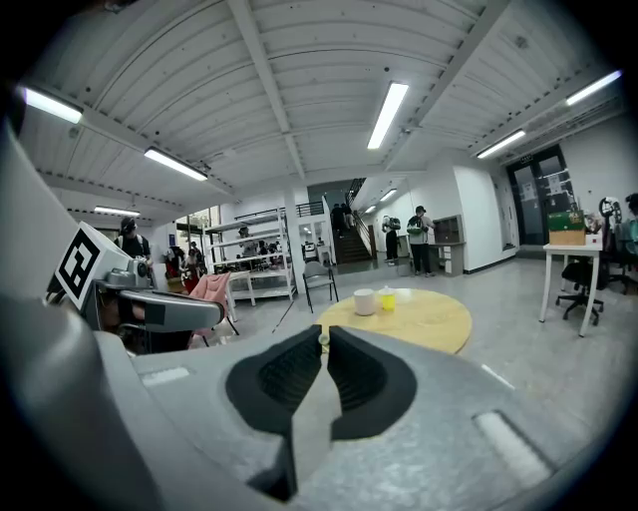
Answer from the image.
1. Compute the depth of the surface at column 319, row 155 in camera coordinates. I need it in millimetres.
The depth is 2990 mm.
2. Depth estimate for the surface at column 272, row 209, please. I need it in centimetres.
Approximately 564.3 cm.
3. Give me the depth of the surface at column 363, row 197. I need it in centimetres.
About 560.5 cm.
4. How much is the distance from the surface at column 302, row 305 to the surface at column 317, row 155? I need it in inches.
I'd say 125.9 in.
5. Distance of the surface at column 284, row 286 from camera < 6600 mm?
yes
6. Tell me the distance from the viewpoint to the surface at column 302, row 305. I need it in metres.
Estimated at 2.858 m.
